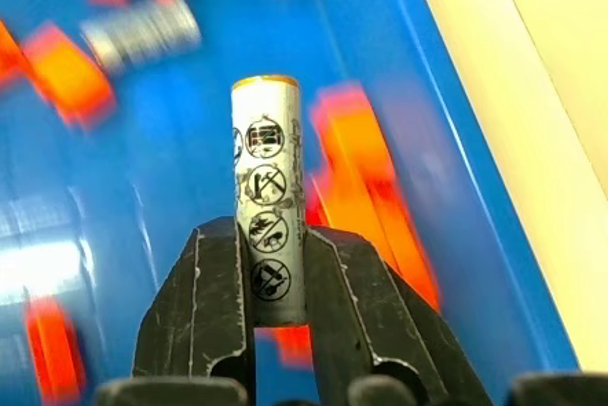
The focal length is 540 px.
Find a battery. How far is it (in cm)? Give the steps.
Location: (268, 165)
Endpoints: (265, 74), (273, 326)
Apparent size = √((273 − 265)² + (326 − 74)²) = 252 px
Physical size ≈ 5.0 cm
Depth = focal length × physical size ÷ apparent size = 540 × 5.0 ÷ 252 = 10.7 cm
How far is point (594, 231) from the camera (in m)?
0.227
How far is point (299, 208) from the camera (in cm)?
10.6
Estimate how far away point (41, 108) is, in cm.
22.8
